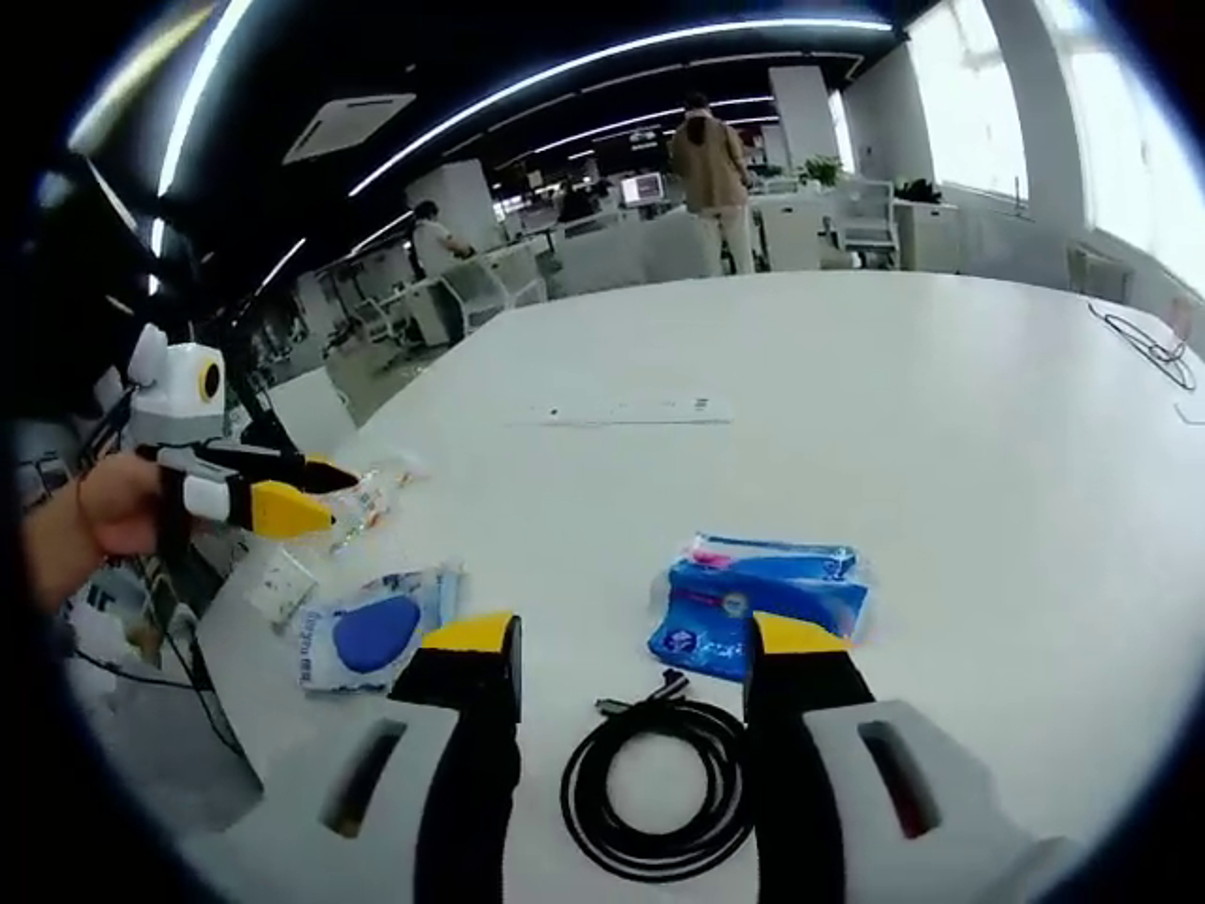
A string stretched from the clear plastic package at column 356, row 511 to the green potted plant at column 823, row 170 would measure 362.3 centimetres.
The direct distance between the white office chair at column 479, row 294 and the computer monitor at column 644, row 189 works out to 175.1 centimetres.
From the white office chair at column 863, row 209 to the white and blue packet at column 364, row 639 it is 338.5 centimetres.
